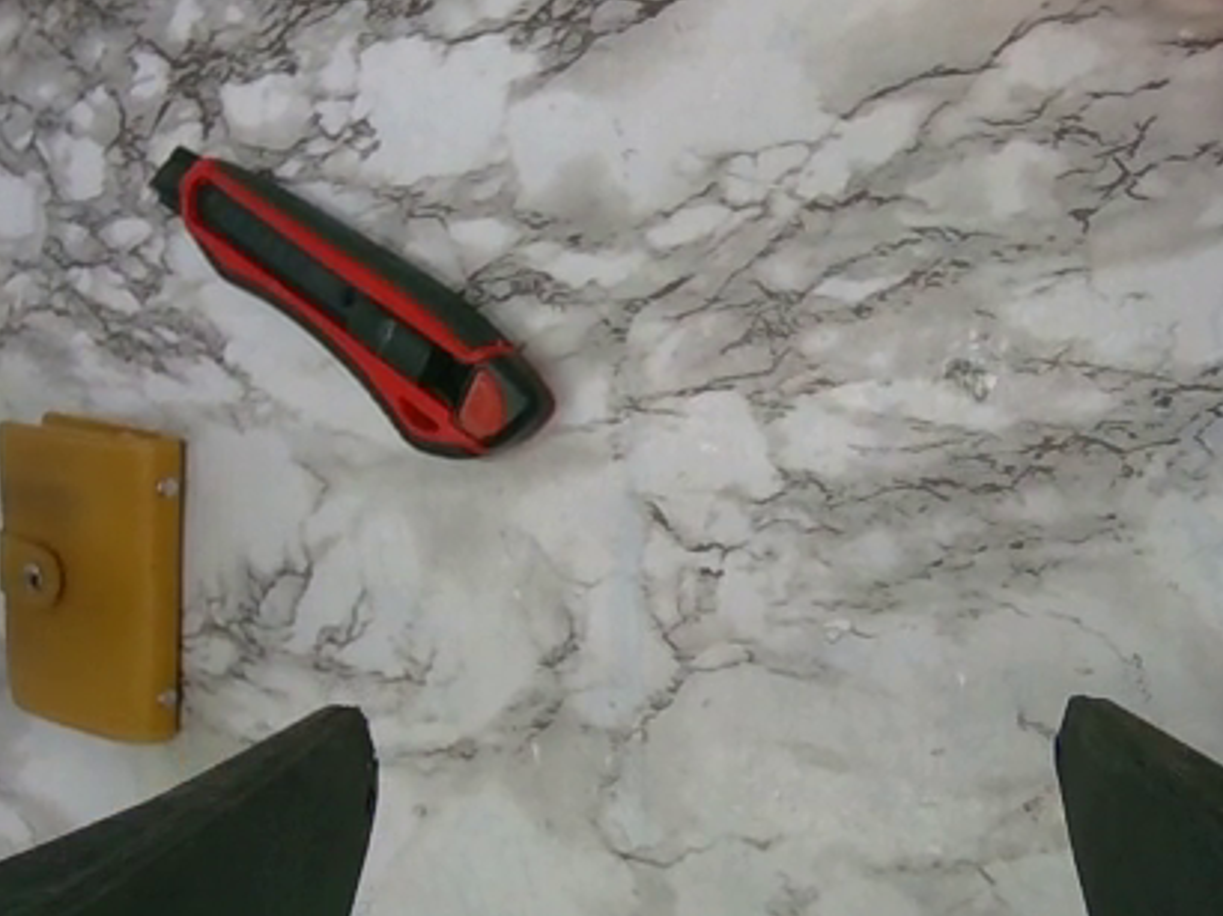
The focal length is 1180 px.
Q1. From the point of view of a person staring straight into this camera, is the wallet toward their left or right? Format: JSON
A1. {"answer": "right"}

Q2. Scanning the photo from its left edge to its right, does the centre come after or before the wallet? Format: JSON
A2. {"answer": "after"}

